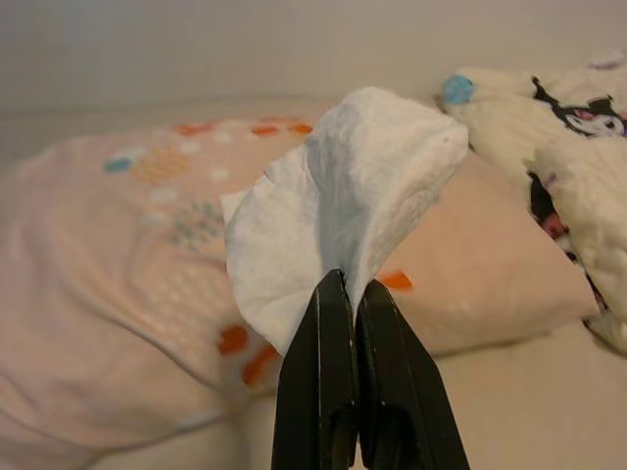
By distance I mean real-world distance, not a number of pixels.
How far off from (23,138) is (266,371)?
83.0 centimetres

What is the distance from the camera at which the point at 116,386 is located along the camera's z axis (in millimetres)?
286

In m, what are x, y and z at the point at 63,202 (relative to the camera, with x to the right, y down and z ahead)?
(-0.227, -0.026, 0.356)

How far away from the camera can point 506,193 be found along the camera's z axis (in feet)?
1.407

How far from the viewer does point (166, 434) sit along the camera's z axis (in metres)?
0.327

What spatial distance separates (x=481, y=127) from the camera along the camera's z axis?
0.747m

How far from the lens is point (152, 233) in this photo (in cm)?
32.3

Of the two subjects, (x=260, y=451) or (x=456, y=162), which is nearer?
(x=456, y=162)

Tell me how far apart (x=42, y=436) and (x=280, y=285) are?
0.881ft

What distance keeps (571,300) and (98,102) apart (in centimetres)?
94.0

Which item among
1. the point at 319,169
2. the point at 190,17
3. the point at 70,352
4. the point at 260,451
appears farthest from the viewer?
the point at 190,17

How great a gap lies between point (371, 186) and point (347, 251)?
19 mm

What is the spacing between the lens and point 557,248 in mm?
394

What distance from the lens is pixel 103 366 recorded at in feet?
0.932

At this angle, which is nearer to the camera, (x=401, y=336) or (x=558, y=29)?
(x=401, y=336)

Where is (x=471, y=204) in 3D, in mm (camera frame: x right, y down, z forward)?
(158, -27, 399)

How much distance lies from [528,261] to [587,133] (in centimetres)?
54.0

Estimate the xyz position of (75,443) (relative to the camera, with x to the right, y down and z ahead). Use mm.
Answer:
(-174, 154, 288)

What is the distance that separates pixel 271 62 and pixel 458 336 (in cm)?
68.9

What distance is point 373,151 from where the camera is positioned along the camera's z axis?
119mm

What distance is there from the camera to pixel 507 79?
2.717 feet

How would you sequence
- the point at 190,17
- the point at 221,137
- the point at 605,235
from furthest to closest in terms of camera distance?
the point at 190,17 → the point at 605,235 → the point at 221,137

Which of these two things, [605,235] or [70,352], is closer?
[70,352]
